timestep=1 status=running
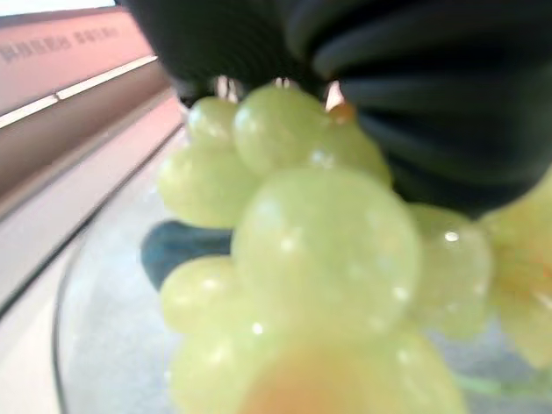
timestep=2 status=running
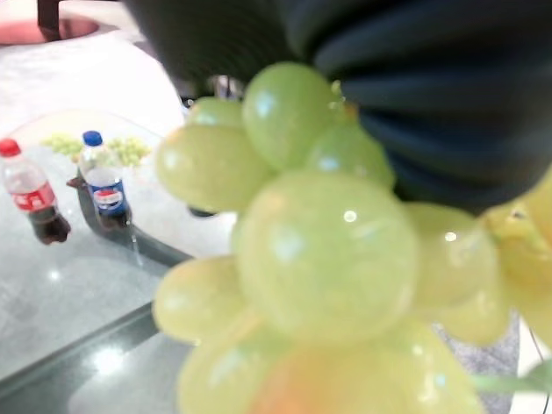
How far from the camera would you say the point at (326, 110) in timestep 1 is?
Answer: 7.4 cm.
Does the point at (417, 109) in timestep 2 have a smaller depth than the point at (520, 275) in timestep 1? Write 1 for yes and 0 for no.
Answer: 1
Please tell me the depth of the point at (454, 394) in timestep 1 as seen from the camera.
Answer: 6.3 cm.
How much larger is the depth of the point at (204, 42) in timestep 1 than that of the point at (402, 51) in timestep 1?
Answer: 2.2 cm.
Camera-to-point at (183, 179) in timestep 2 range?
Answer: 7.0 cm.
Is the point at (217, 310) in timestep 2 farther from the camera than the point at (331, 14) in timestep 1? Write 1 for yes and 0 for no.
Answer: 1
